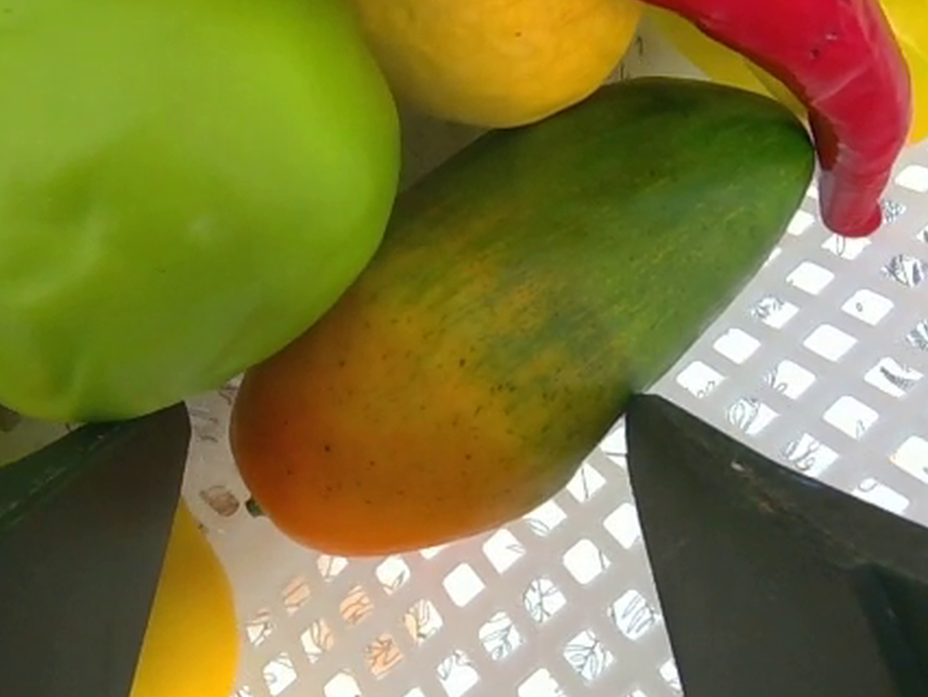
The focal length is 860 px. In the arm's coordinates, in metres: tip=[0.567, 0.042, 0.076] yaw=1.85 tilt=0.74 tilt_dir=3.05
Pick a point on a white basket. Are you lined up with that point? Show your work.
White basket: at (907, 412)
Spot straight below the gripper: (402, 414)
Offset right in the picture ≈ 0.072 m
Offset up in the picture ≈ 0.004 m
Picture right, in the arm's axes = (cos(yaw), sin(yaw)) = (cos(1.85), sin(1.85)) = (-0.276, 0.961)
Picture up, in the arm's axes = (-sin(yaw), cos(yaw)) = (-0.961, -0.276)
Move = offset right * picture right + offset up * picture up = 0.072 * (-0.276, 0.961) + 0.004 * (-0.961, -0.276) = (-0.024, 0.068) m
Goal = tip + move = (0.567, 0.042) + (-0.024, 0.068) = (0.543, 0.110) m
Length of the move = sqrt((-0.024)^2 + 0.068^2) = 0.072 m
Lined up (within 0.02 m)? 0.072 >= 0.02, so no
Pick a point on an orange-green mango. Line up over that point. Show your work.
Orange-green mango: at (526, 303)
Spot straight below the gripper: (402, 414)
Offset right in the picture ≈ 0.011 m
Offset up in the picture ≈ 0.023 m
Picture right, in the arm's axes = (cos(yaw), sin(yaw)) = (cos(1.85), sin(1.85)) = (-0.276, 0.961)
Picture up, in the arm's axes = (-sin(yaw), cos(yaw)) = (-0.961, -0.276)
Move = offset right * picture right + offset up * picture up = 0.011 * (-0.276, 0.961) + 0.023 * (-0.961, -0.276) = (-0.025, 0.004) m
Goal = tip + move = (0.567, 0.042) + (-0.025, 0.004) = (0.542, 0.046) m
Length of the move = sqrt((-0.025)^2 + 0.004^2) = 0.025 m
Lined up before moving (within 0.02 m)? 0.025 >= 0.02, so no
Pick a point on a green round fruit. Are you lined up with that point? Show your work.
Green round fruit: at (90, 140)
Spot straight below the gripper: (402, 414)
Offset right in the picture ≈ -0.048 m
Offset up in the picture ≈ 0.046 m
Picture right, in the arm's axes = (cos(yaw), sin(yaw)) = (cos(1.85), sin(1.85)) = (-0.276, 0.961)
Picture up, in the arm's axes = (-sin(yaw), cos(yaw)) = (-0.961, -0.276)
Move = offset right * picture right + offset up * picture up = -0.048 * (-0.276, 0.961) + 0.046 * (-0.961, -0.276) = (-0.031, -0.059) m
Goal = tip + move = (0.567, 0.042) + (-0.031, -0.059) = (0.536, -0.017) m
Length of the move = sqrt((-0.031)^2 + (-0.059)^2) = 0.067 m
Lined up (within 0.02 m)? 0.067 >= 0.02, so no
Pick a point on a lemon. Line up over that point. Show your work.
Lemon: at (482, 31)
Spot straight below the gripper: (402, 414)
Offset right in the picture ≈ 0.001 m
Offset up in the picture ≈ 0.060 m
Picture right, in the arm's axes = (cos(yaw), sin(yaw)) = (cos(1.85), sin(1.85)) = (-0.276, 0.961)
Picture up, in the arm's axes = (-sin(yaw), cos(yaw)) = (-0.961, -0.276)
Move = offset right * picture right + offset up * picture up = 0.001 * (-0.276, 0.961) + 0.060 * (-0.961, -0.276) = (-0.058, -0.016) m
Goal = tip + move = (0.567, 0.042) + (-0.058, -0.016) = (0.509, 0.026) m
Length of the move = sqrt((-0.058)^2 + (-0.016)^2) = 0.060 m
Lined up before moving (within 0.02 m)? 0.060 >= 0.02, so no
